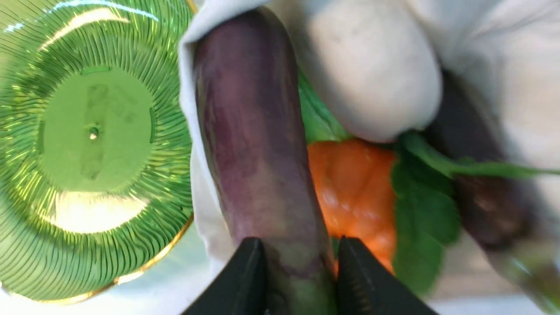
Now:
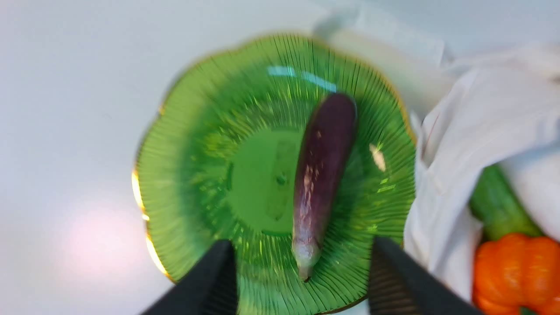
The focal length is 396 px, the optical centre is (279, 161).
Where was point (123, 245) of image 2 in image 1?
out of view
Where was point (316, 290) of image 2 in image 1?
[138, 258]
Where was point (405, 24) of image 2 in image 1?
out of view
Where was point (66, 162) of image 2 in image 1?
out of view
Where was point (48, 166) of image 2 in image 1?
out of view
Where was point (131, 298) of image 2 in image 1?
out of view
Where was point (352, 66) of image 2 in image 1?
out of view
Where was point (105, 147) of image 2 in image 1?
out of view
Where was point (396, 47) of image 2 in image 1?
out of view
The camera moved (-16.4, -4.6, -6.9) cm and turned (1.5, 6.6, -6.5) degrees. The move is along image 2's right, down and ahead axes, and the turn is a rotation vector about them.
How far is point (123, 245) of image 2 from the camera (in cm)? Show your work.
Same point in image 1: out of view, so can't triangulate
Estimated depth ≈ 33.6 cm
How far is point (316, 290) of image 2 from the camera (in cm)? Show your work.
Same point in image 1: (138, 258)
Lens distortion: small
Without the rotation = (138, 258) rotated by (-1.5, -6.6, 6.5) degrees = (72, 254)
Shift in x = 72 - 316 = -244 px
Pixels from centre = 72 - 279 = -207 px
Depth = (focal length × move right - pixels from centre × move ahead) / shift = (396 × (-16.4) - (-207) × (-6.9)) / (-244) = (-6494.4 - 1428.3) / (-244) = -7922.7 / (-244) = 32.5 cm
